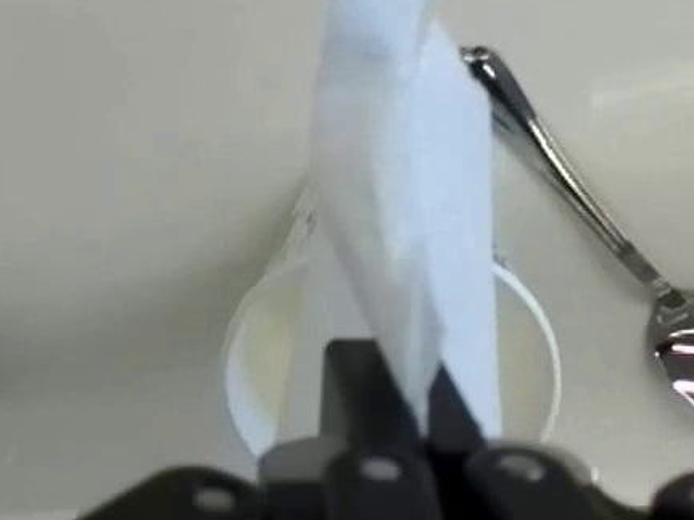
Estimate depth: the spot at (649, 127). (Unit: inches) About 15.9 inches from the camera.
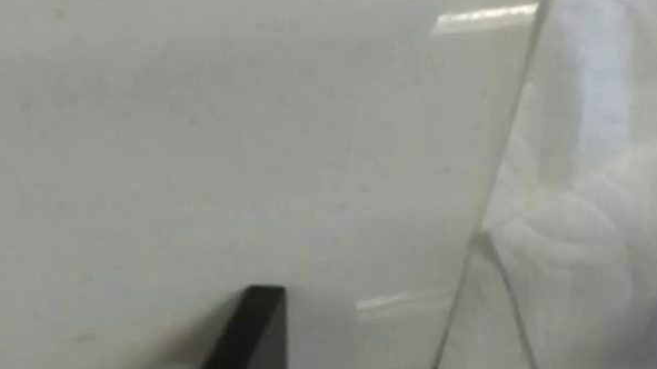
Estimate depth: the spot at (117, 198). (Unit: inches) About 5.6 inches from the camera.
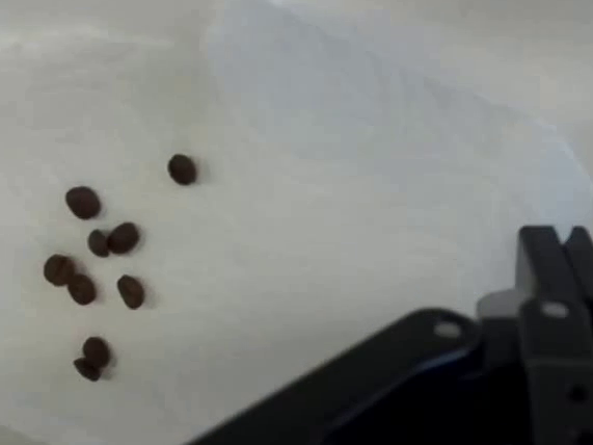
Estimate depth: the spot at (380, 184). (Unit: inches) About 7.9 inches from the camera.
